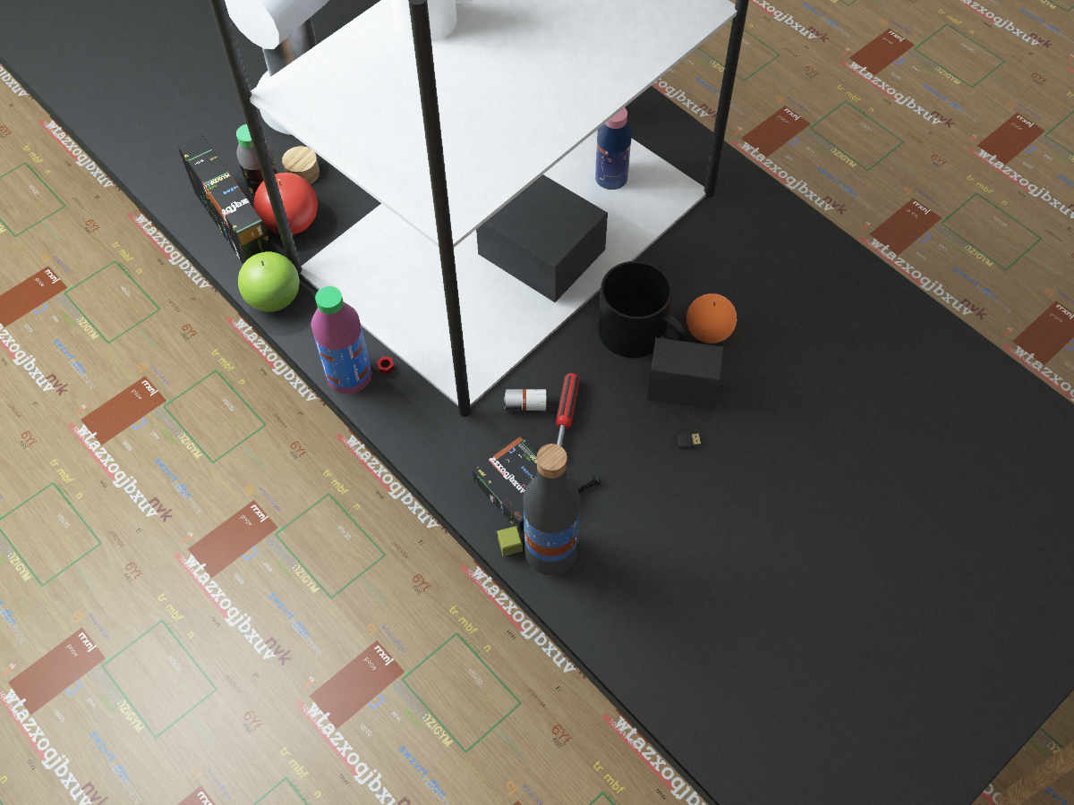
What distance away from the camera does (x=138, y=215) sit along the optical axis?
8.384ft

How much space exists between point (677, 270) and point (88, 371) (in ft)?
4.269

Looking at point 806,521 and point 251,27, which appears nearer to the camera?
point 806,521

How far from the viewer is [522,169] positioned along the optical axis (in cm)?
127.4

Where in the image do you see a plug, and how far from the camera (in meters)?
(687, 440), 1.467 meters

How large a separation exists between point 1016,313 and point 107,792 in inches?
74.20

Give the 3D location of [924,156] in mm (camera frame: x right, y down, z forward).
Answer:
(838, -533, 2624)

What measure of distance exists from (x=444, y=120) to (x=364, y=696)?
108.7 cm

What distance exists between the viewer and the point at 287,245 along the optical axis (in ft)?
5.078

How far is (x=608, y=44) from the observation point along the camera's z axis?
1367 mm

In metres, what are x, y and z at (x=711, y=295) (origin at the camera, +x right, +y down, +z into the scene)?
(0.218, -0.134, 1.520)

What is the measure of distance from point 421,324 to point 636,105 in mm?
485

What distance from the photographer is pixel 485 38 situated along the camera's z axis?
1373mm

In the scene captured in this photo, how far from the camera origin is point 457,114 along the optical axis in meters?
1.314

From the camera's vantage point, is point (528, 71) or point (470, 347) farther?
point (470, 347)

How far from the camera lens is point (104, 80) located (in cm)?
179.1

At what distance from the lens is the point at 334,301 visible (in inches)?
54.31

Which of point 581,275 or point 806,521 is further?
point 581,275
